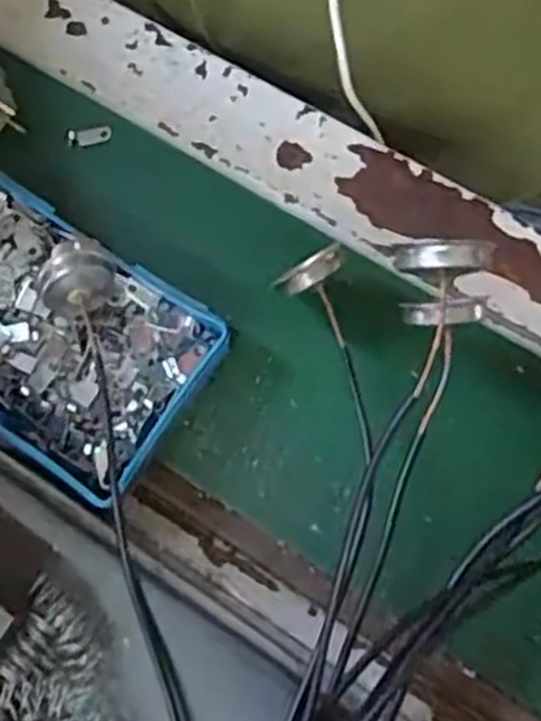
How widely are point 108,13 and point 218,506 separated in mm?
192

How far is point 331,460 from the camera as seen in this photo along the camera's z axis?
29.5cm

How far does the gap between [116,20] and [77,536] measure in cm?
19.4

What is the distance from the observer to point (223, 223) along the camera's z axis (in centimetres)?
30.3

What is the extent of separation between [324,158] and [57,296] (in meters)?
0.11

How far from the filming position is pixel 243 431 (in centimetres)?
29.5

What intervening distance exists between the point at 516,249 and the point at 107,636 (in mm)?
188

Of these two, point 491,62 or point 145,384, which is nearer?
point 145,384

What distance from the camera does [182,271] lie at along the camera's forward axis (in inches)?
11.90

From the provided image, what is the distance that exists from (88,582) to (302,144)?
169 millimetres

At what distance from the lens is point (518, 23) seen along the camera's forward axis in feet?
0.98

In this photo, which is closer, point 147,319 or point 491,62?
point 147,319

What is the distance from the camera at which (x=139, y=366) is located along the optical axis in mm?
282

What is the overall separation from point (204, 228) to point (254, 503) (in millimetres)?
99

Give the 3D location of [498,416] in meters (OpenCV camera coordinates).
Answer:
(0.078, 0.018, 0.304)

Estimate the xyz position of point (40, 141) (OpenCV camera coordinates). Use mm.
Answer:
(-88, -84, 303)

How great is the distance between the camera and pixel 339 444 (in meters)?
0.29

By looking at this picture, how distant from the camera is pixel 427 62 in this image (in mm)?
322

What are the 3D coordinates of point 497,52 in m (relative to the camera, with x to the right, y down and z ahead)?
(0.086, -0.117, 0.312)

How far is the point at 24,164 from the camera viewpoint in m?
0.30
